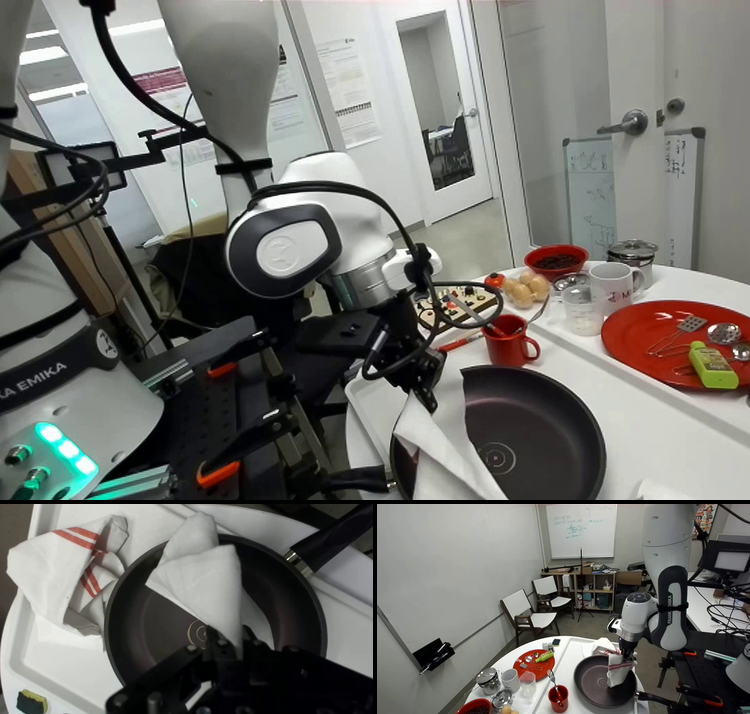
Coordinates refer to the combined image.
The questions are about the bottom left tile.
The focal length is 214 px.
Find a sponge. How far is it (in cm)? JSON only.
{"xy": [30, 703], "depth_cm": 48.0}
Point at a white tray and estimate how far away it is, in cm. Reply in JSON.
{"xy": [67, 667], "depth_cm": 43.9}
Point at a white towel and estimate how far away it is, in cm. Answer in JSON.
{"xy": [215, 583], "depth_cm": 15.6}
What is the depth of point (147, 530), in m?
0.326
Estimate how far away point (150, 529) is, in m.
0.324
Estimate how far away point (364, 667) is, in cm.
33.0
